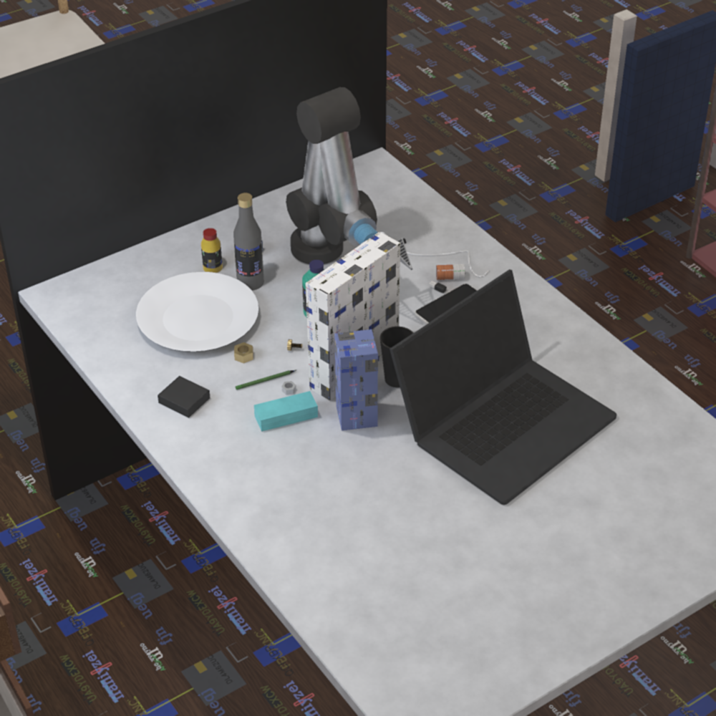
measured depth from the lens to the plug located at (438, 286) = 3.39 m
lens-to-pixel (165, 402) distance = 3.12 m
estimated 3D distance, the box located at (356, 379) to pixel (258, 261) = 0.49 m
